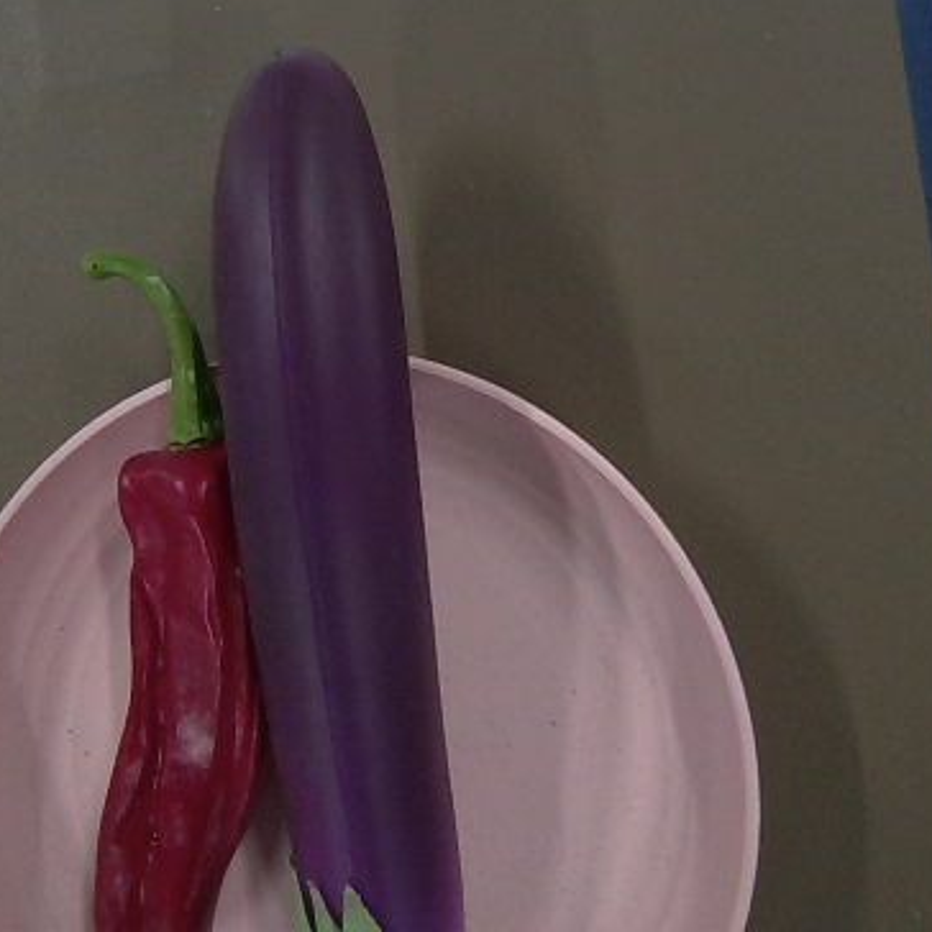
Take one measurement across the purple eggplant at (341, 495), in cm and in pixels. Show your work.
Actual size ≈ 3.9 cm
Endpoints: (235, 506), (419, 487)
Size in pixels = √((419 − 235)² + (506 − 487)²) = 185 px
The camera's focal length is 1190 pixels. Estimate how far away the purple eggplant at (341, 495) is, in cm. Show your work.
Depth = focal length × actual size ÷ size in pixels = 1190 × 3.9 ÷ 185 = 25.1 cm
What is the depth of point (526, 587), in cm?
29.5
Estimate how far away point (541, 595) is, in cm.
29.4
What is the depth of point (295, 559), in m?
0.24
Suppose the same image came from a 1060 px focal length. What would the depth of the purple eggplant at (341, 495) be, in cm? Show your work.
Depth = focal length × actual size ÷ size in pixels = 1060 × 3.9 ÷ 185 = 22.3 cm
